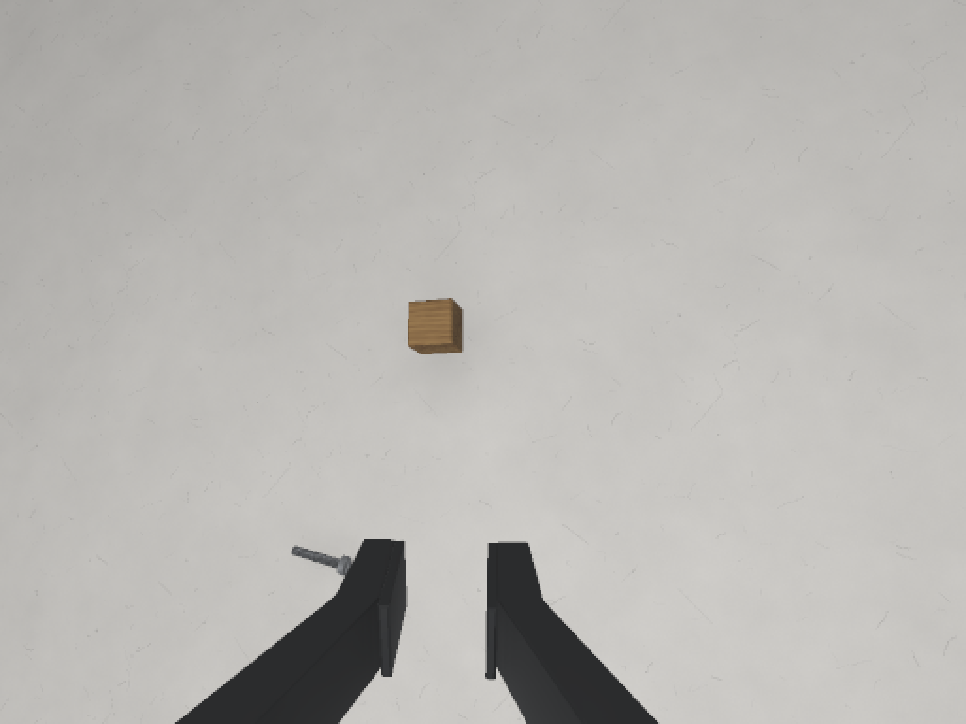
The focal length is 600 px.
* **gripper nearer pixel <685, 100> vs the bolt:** The bolt
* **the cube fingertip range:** 22.9 cm
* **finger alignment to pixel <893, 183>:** Right by 24.0 cm, up by 8.4 cm
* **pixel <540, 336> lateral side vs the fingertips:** Right
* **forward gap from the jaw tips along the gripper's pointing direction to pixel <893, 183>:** 24.2 cm
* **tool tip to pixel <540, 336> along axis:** 24.0 cm
